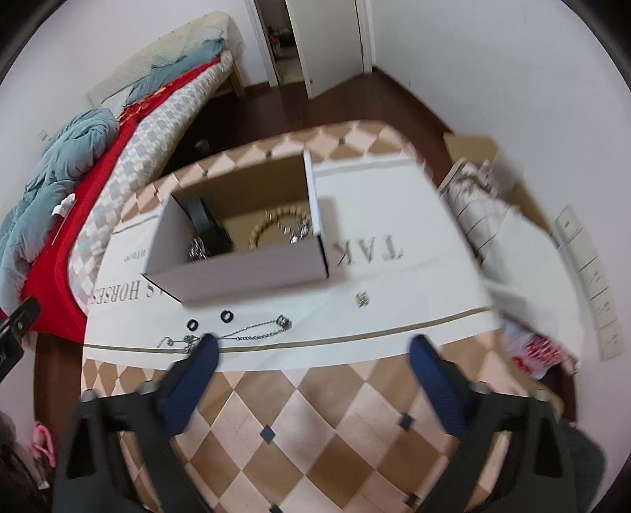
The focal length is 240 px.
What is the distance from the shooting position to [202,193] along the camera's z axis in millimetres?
270

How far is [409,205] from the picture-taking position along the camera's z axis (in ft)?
0.902

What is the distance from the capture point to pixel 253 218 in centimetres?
30.2

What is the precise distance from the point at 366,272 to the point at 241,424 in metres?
0.193

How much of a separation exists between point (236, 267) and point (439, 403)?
0.185 m

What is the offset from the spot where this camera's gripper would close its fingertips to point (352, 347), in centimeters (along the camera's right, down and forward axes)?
(3.3, 3.4, 7.9)

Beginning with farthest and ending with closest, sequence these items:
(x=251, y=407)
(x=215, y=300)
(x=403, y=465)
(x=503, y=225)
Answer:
(x=503, y=225) → (x=215, y=300) → (x=251, y=407) → (x=403, y=465)

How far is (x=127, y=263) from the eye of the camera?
314mm

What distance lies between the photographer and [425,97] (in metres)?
1.063

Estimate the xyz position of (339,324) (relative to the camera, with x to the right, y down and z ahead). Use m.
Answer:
(0.024, 0.052, 0.220)

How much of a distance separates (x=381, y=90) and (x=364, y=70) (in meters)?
0.516

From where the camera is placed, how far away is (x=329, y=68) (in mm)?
1356

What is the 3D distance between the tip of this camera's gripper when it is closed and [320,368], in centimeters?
9.1

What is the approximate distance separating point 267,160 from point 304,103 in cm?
156.8

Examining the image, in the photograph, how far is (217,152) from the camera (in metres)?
1.261

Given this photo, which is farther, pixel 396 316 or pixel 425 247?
pixel 425 247

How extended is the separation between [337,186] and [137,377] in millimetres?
358

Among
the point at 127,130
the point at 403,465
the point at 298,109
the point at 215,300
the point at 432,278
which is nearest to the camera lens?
the point at 403,465

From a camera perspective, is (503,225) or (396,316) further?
(503,225)

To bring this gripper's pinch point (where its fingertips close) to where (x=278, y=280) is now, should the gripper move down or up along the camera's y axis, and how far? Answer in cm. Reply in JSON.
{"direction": "up", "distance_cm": 2.4}

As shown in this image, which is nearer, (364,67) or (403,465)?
(403,465)

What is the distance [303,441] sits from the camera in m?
0.172

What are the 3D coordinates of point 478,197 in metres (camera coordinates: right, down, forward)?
(0.466, -0.198, 0.552)

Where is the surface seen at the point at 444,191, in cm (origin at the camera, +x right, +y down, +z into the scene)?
(40.4, -23.7, 65.2)

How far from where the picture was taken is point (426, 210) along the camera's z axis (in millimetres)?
268

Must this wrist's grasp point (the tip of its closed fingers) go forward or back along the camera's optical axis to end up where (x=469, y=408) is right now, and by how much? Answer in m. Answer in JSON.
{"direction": "back", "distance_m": 0.075}

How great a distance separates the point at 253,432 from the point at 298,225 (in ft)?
0.744
